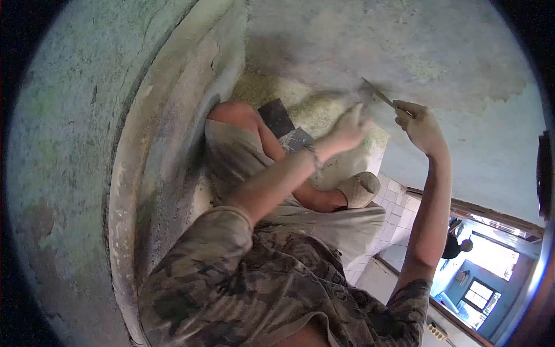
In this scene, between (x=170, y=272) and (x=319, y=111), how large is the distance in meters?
0.573

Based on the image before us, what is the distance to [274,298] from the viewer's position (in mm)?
167

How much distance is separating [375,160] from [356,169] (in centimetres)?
9.9

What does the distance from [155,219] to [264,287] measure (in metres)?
0.219

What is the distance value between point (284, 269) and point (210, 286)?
110 millimetres

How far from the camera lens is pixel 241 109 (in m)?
0.382

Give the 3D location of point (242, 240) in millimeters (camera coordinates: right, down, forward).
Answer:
(-51, 90, 233)

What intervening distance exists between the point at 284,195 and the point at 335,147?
0.436ft

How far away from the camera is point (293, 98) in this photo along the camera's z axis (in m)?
0.533

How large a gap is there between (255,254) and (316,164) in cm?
19.6

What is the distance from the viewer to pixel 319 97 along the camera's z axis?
53.5 cm

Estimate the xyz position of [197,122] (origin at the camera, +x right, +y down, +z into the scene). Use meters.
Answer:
(-0.166, -0.109, 0.324)

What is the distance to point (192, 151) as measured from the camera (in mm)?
363

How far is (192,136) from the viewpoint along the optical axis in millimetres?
326

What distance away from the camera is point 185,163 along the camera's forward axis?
34.0cm

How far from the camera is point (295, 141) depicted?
21.41 inches

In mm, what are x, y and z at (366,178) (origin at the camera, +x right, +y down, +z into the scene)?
(281, 8, 526)

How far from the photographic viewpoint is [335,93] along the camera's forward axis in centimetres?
48.5
